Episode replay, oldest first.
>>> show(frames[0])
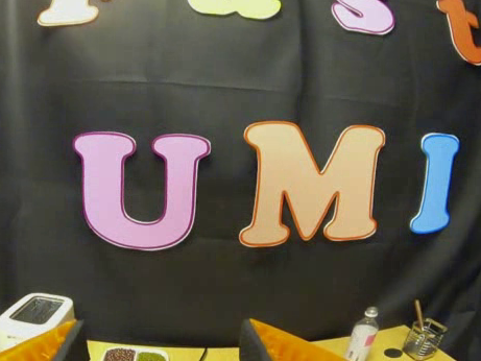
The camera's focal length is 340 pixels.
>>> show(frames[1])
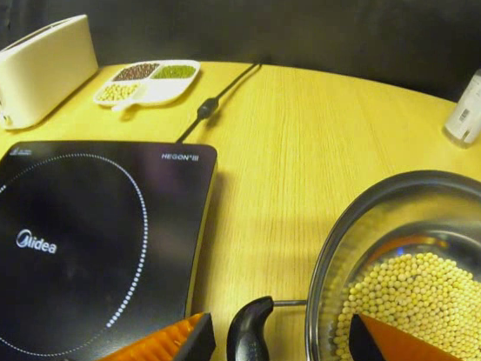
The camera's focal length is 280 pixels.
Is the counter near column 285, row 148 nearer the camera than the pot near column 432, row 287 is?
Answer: no
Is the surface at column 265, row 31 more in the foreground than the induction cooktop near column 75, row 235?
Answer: no
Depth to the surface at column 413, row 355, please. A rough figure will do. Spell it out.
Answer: eight centimetres
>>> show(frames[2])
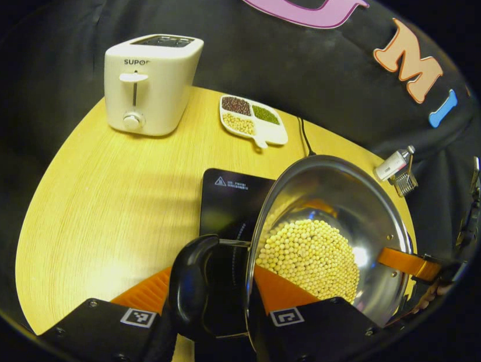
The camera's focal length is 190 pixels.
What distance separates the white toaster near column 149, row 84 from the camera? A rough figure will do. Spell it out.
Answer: sixteen centimetres
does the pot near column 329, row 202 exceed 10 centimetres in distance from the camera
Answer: yes
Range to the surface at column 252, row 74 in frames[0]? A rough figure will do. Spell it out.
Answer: seventy centimetres
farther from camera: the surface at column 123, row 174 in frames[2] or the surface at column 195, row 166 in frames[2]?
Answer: the surface at column 195, row 166 in frames[2]
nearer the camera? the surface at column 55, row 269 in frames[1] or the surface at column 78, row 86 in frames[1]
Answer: the surface at column 55, row 269 in frames[1]
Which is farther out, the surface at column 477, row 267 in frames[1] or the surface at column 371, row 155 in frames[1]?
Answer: the surface at column 371, row 155 in frames[1]
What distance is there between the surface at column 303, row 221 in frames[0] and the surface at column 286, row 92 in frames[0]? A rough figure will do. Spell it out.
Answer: thirty-two centimetres
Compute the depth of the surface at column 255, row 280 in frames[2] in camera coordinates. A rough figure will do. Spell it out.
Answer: ten centimetres
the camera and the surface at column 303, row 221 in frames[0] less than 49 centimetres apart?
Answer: no
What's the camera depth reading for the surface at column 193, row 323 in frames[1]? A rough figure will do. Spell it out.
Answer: thirteen centimetres
